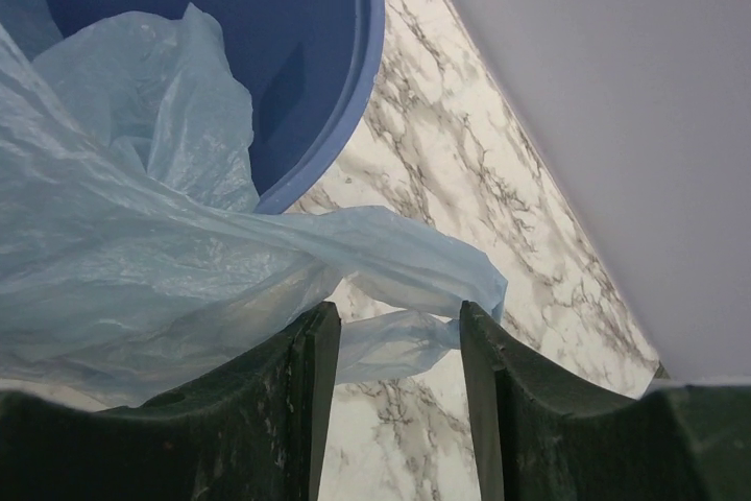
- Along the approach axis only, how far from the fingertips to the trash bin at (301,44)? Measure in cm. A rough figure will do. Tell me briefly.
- The trash bin: 12 cm.
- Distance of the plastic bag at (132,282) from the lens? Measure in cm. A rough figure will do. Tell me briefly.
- Maybe 11 cm.
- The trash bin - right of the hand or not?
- No.
